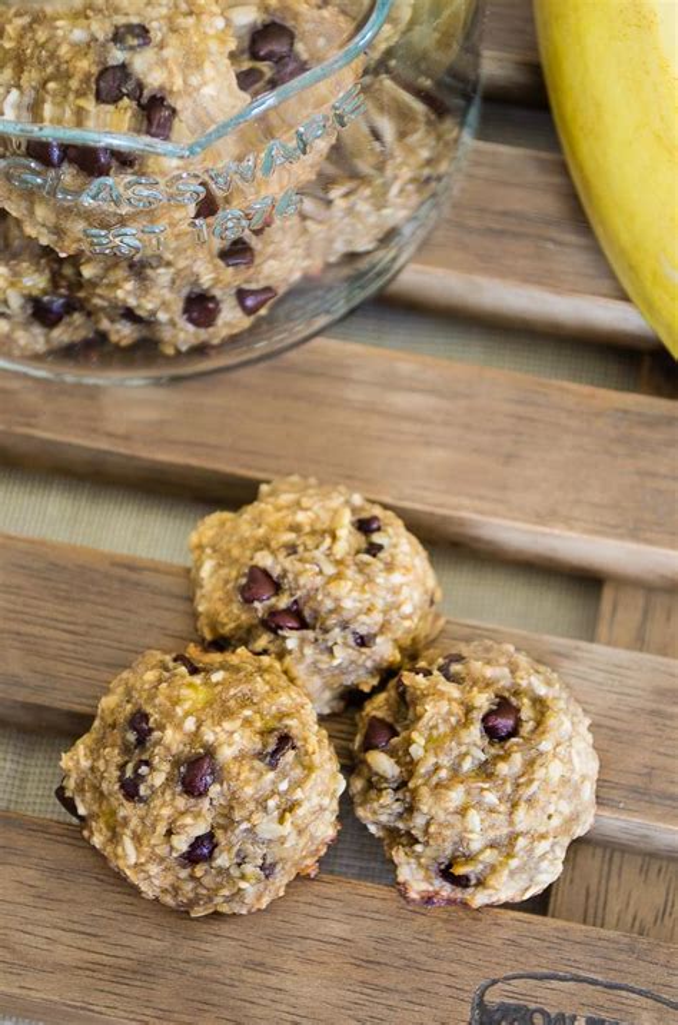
As the crow flies, the surface at [365, 213] to the cookie dough ball at pixel [206, 781] is one hundred fourteen millimetres.
A string stretched from the surface at [333, 712] to the surface at [615, 728] would measure fifty-six millimetres.
By my estimate, the cookie dough ball at pixel [206, 781] is three hundred thirty-seven millimetres from the camera.
